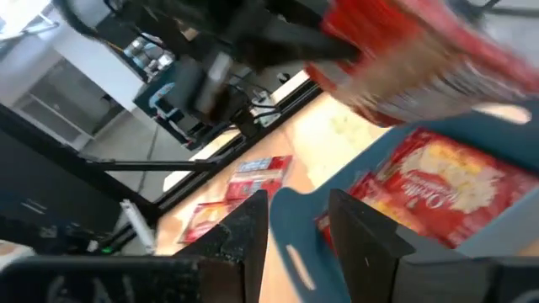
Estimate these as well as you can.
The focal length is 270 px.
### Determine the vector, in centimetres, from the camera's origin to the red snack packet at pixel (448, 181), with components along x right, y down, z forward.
[19.3, 3.0, 29.2]

